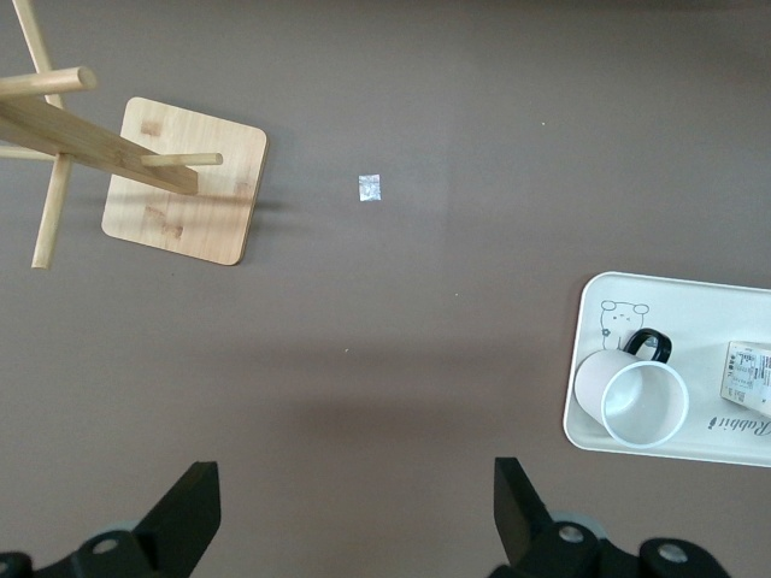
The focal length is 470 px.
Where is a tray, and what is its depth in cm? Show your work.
Position in the image: (705, 316)
Opposite edges: (665, 457), (683, 281)
Span in the image = sqrt((683 - 665)^2 + (457 - 281)^2) = 177 px
Actual span: about 22.2 cm
Depth = focal length * actual span / span in the image = 470 * 22.2 / 177 = 58.9 cm
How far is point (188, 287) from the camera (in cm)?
54.9
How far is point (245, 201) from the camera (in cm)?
53.5
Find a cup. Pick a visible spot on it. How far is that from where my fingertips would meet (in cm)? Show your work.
Where the fingertips would meet: at (360, 470), depth: about 16.4 cm
Cup: at (635, 396), depth: about 57.5 cm
Forward = object depth - fingertip depth = 57.5 - 16.4 = 41.1 cm
Right of the fingertips: about 31.5 cm
Down from the fingertips: about 6.5 cm
Straight-line distance = sqrt(forward^2 + right^2 + down^2) = sqrt(41.1^2 + 31.5^2 + 6.5^2) = 52.2 cm
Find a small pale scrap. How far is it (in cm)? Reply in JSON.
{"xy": [368, 181], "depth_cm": 54.6}
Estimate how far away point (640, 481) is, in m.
0.59
